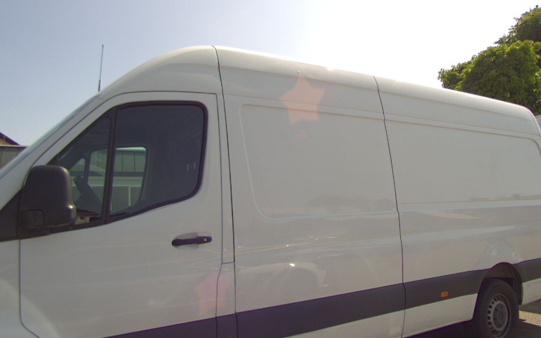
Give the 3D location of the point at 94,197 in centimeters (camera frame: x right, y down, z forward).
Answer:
(-96, 15, 213)

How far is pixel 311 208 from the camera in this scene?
2.81 m

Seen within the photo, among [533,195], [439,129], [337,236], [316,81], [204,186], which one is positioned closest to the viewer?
[204,186]

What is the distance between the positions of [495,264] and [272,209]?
2.55 m

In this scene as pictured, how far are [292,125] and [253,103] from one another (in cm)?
33

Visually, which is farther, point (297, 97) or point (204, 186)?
point (297, 97)

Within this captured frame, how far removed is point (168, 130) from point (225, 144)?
38cm

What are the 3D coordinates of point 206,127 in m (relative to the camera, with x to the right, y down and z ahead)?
(-0.42, -0.26, 2.54)

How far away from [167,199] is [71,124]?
680mm

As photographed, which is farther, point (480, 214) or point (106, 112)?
point (480, 214)

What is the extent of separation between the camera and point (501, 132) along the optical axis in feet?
14.3

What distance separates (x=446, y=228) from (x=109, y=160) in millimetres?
2905

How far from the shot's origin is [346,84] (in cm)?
331

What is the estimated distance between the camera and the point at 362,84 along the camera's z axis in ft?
11.2

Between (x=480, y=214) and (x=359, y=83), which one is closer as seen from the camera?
(x=359, y=83)

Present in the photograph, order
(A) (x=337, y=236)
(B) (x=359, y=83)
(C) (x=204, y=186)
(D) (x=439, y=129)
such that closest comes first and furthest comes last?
1. (C) (x=204, y=186)
2. (A) (x=337, y=236)
3. (B) (x=359, y=83)
4. (D) (x=439, y=129)

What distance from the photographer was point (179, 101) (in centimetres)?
249

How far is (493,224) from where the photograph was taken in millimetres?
3887

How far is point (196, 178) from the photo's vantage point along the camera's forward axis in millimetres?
2430

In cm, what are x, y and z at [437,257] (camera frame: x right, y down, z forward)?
(148, 76, 339)

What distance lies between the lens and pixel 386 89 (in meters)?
3.54

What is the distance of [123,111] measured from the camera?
2311 mm

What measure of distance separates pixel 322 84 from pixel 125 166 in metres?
1.65
